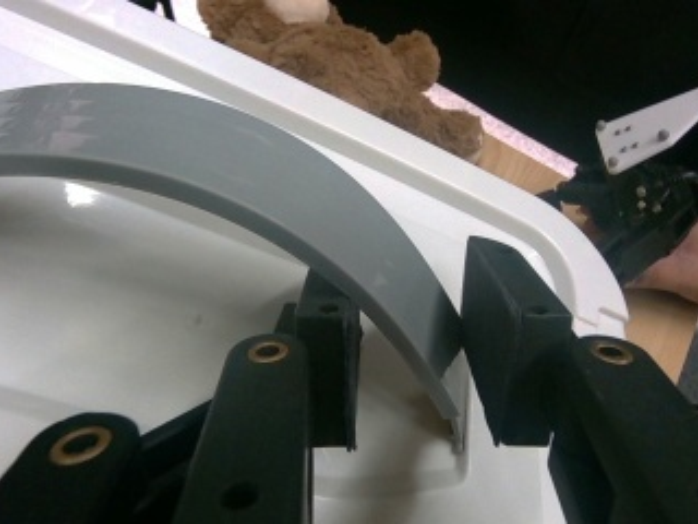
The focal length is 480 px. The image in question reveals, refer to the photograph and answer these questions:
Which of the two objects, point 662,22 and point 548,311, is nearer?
point 548,311

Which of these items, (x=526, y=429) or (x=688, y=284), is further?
(x=688, y=284)

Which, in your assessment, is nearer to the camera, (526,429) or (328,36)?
(526,429)

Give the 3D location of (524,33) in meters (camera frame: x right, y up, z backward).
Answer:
(0.421, 0.546, -1.112)

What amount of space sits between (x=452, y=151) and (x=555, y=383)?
36.0 centimetres

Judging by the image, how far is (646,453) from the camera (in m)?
0.05

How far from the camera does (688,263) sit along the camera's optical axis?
0.34m

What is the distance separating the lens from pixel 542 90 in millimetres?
1160

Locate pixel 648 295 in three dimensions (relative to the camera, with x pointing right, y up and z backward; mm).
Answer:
(260, -29, -397)

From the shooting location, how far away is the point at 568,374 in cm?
6.9

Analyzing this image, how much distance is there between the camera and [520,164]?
0.50 metres

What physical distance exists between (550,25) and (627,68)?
198mm

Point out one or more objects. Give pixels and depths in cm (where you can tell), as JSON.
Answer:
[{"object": "white lid", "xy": [38, 317]}, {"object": "brown teddy bear", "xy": [343, 60], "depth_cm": 37.8}]

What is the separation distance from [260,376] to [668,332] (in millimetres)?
414

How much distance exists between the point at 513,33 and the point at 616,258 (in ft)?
3.26

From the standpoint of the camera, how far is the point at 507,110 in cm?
124.2

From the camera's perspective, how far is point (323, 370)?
79 millimetres

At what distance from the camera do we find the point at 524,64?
1152 millimetres
